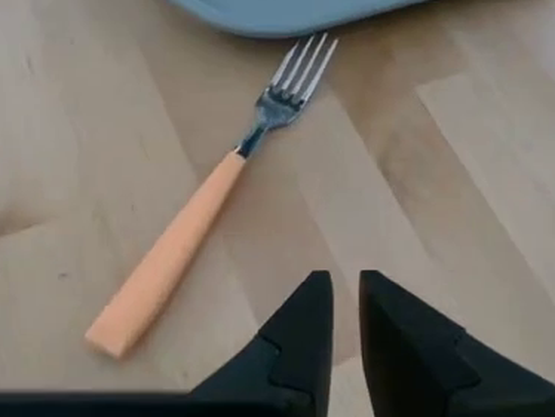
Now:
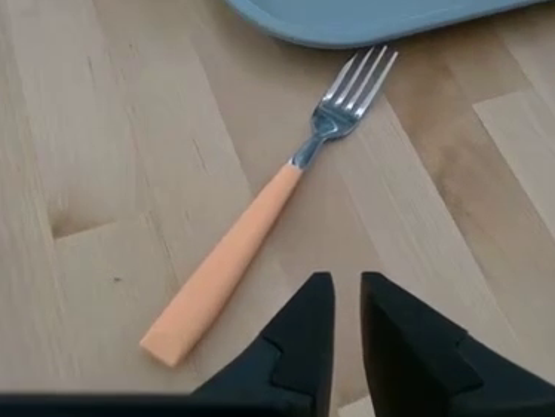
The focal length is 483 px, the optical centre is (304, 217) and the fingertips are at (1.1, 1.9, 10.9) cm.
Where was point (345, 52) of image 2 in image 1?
[286, 41]
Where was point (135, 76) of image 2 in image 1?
[76, 72]
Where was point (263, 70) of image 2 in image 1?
[207, 62]
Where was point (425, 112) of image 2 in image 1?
[367, 96]
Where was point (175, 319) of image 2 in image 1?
[122, 311]
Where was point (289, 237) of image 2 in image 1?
[235, 224]
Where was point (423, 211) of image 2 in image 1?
[369, 194]
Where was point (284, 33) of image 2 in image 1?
[226, 25]
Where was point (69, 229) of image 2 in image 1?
[11, 227]
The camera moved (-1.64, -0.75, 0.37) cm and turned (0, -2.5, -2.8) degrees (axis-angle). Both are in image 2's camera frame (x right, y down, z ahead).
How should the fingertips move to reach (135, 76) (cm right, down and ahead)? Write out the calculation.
Match in image 1: (76, 72)
Lens distortion: small
With the camera's turn undone = (76, 72) rotated by (0, 2.5, 2.8) degrees = (108, 64)
Parallax in x = 108 - 135 = -27 px
Pixels from centre = 108 - 304 = -196 px
Depth = (focal length * move right - pixels from centre * move ahead) / parallax = (483 * (-1.64) - (-196) * 0.37) / (-27) = (-792.12 - (-72.52)) / (-27) = -719.6 / (-27) = 26.7 cm
Right of the camera = (x - centre x) * depth / focal length = (135 - 304) * 26.7 / 483 = -9.3 cm
Down from the camera = (y - centre y) * depth / focal length = (76 - 217) * 26.7 / 483 = -7.8 cm
Offset = (right, down, depth) - fingertips = (-9.3, -7.8, 26.7) - (1.1, 1.9, 10.9) = (-10.4, -9.7, 15.8) cm
Between the fingers? no
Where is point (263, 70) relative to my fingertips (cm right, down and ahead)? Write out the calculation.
Match in image 1: (207, 62)
Lens distortion: small
With the camera's turn undone = (207, 62) rotated by (0, 2.5, 2.8) degrees = (236, 59)
Parallax in x = 236 - 263 = -27 px
Pixels from centre = 236 - 304 = -68 px
Depth = (focal length * move right - pixels from centre * move ahead) / parallax = (483 * (-1.64) - (-68) * 0.37) / (-27) = (-792.12 - (-25.16)) / (-27) = -766.96 / (-27) = 28.4 cm
Right of the camera = (x - centre x) * depth / focal length = (263 - 304) * 28.4 / 483 = -2.4 cm
Down from the camera = (y - centre y) * depth / focal length = (70 - 217) * 28.4 / 483 = -8.6 cm
Offset = (right, down, depth) - fingertips = (-2.4, -8.6, 28.4) - (1.1, 1.9, 10.9) = (-3.5, -10.5, 17.5) cm
Between the fingers? no
